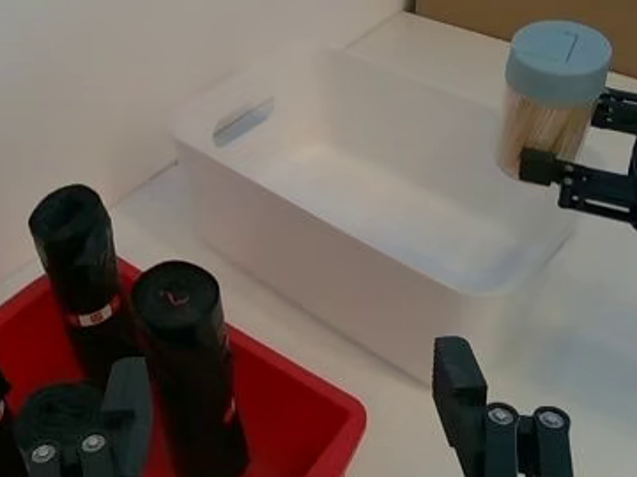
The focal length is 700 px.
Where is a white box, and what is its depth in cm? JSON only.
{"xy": [349, 179], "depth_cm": 67.4}
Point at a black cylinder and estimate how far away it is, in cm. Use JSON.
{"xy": [179, 315], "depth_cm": 34.1}
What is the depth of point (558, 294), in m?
0.55
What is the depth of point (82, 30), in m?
0.56
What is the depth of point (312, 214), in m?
0.47
